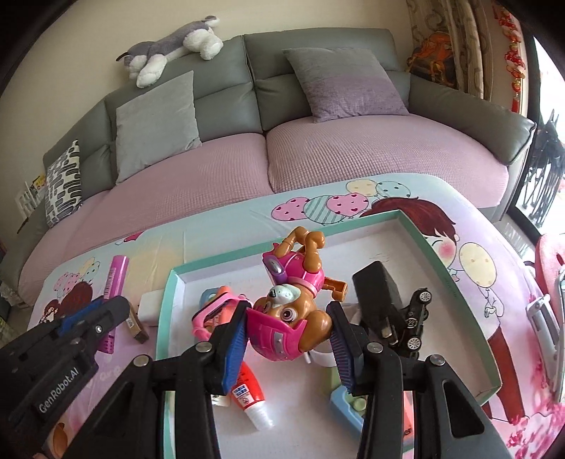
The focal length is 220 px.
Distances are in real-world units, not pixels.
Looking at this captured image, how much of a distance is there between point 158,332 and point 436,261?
11.55 inches

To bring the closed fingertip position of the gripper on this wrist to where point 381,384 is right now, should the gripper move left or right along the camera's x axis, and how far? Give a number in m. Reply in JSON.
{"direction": "right", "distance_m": 0.029}

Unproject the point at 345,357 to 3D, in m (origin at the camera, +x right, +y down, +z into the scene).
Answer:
(0.024, 0.043, 0.077)

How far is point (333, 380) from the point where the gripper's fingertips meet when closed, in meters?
0.075

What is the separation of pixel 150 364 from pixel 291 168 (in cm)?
45.6

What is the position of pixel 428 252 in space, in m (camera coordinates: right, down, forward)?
(0.152, 0.004, 0.198)

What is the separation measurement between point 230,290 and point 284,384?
0.353 ft

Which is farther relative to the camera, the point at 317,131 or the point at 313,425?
the point at 317,131

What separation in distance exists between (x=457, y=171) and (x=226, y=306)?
583 mm

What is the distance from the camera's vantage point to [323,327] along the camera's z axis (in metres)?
0.099

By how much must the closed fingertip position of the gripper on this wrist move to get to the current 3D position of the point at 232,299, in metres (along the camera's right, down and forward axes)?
(-0.051, 0.011, 0.066)

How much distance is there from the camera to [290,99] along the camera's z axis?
71.3cm

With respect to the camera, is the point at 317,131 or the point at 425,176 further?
the point at 317,131

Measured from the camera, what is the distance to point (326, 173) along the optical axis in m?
0.422

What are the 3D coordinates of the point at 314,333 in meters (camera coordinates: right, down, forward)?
(0.014, 0.040, 0.099)

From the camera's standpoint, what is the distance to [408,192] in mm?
302

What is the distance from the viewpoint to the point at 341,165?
421mm

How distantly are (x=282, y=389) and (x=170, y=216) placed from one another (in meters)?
0.397

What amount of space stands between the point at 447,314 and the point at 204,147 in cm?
81.1

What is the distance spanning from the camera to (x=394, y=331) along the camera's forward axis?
140mm

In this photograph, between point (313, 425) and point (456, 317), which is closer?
point (313, 425)

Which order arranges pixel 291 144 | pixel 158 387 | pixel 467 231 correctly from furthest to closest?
pixel 291 144 → pixel 467 231 → pixel 158 387

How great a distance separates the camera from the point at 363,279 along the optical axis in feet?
0.561

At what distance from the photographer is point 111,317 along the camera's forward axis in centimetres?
10.6

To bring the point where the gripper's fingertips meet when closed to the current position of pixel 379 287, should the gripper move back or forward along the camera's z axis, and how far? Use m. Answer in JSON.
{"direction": "forward", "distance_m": 0.027}

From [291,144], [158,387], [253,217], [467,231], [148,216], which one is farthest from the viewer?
[291,144]

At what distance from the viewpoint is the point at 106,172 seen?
773mm
